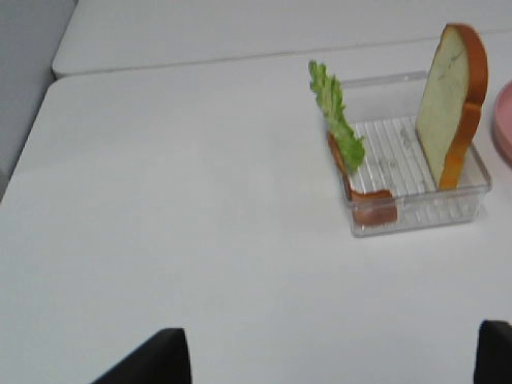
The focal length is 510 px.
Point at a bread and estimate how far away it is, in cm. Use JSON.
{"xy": [456, 87], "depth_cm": 46.2}
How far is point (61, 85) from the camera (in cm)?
66.8
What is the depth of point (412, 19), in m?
0.763
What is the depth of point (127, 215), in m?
0.509
